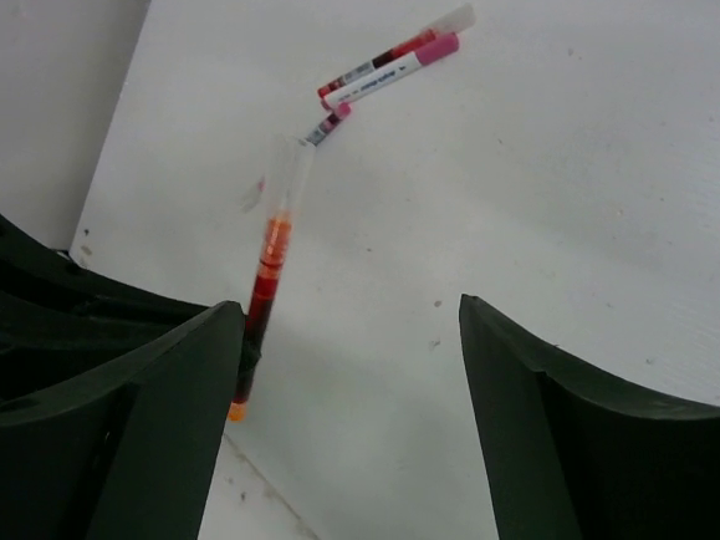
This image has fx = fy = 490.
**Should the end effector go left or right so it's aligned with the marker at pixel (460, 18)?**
right

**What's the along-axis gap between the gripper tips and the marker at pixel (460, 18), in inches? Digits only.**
10.4

